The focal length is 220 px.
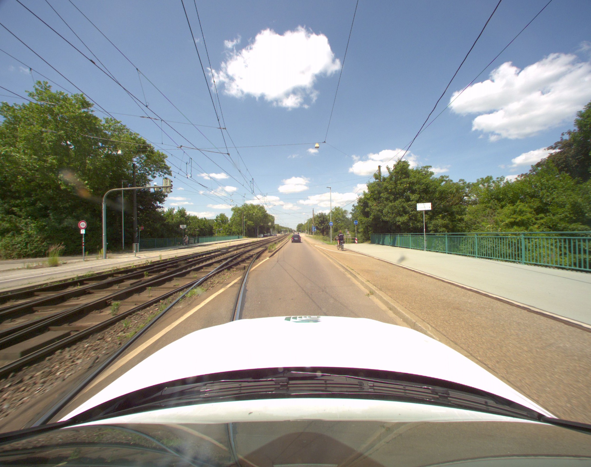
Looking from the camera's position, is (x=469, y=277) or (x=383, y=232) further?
(x=383, y=232)

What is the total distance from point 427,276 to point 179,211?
1696 inches

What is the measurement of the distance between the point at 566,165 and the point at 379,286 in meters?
34.2

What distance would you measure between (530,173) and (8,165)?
49.4 meters

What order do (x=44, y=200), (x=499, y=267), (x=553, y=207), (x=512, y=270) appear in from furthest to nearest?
(x=44, y=200) → (x=553, y=207) → (x=499, y=267) → (x=512, y=270)

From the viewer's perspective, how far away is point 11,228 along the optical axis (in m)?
23.2

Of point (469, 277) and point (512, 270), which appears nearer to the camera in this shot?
point (469, 277)

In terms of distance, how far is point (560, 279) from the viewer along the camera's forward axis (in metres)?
6.34

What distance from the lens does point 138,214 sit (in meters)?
34.0

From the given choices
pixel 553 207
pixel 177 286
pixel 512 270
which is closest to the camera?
pixel 177 286

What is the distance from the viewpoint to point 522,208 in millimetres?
18998

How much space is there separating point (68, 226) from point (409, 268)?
3302cm

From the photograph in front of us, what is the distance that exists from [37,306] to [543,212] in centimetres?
2977

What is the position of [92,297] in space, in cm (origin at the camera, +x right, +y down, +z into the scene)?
(-584, 180, 623)

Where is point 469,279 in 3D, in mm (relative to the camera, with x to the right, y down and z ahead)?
(5376, 1472, 7012)

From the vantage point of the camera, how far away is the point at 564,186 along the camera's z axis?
58.6 feet

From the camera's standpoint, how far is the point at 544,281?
622 cm

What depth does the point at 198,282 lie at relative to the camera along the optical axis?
701 centimetres

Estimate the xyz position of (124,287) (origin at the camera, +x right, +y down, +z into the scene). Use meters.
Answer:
(-5.17, 1.61, 6.54)

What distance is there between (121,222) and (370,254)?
3547cm

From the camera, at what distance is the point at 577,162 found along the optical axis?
20.6m

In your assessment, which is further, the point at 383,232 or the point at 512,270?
the point at 383,232

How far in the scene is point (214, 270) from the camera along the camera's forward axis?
9.16 metres
